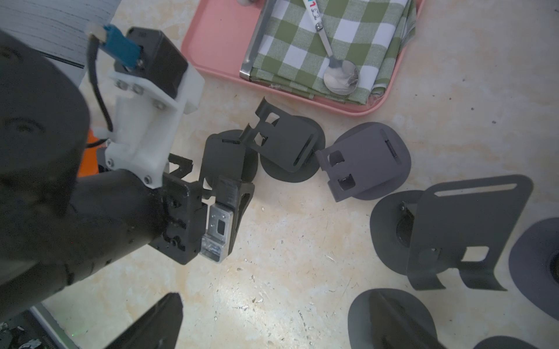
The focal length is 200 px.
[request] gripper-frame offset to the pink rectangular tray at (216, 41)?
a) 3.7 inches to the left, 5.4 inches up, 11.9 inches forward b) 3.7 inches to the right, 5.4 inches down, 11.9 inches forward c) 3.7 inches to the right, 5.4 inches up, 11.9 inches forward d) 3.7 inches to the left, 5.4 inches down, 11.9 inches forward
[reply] a
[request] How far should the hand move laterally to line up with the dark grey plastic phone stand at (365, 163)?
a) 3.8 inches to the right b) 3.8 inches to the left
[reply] a
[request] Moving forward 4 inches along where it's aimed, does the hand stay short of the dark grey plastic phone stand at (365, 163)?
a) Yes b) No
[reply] a
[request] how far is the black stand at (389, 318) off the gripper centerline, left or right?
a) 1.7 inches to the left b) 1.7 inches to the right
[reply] b
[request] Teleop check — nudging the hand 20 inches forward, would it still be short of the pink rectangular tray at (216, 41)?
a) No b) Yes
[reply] a
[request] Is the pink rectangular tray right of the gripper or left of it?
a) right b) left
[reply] b
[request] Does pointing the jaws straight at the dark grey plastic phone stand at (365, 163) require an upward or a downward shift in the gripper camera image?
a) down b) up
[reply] b
